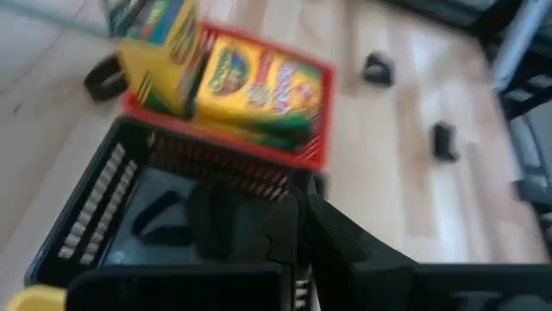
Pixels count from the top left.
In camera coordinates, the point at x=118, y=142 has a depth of 18.9 centimeters.
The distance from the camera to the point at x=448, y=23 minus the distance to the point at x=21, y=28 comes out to 21.7 centimeters.
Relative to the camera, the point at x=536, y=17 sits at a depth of 41.3 centimeters.
